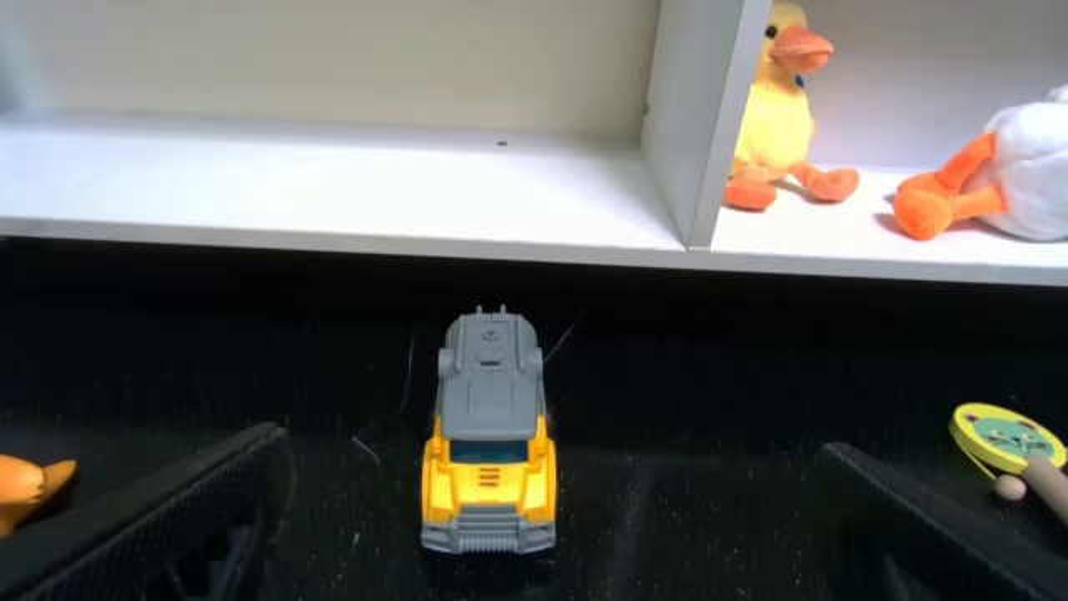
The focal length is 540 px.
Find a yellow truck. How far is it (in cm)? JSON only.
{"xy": [491, 449], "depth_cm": 22.1}
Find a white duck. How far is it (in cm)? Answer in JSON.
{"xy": [998, 184], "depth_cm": 30.9}
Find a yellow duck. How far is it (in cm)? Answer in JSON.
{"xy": [795, 50], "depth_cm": 32.4}
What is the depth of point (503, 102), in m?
0.441
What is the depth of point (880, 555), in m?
0.077
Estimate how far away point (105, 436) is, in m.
0.288
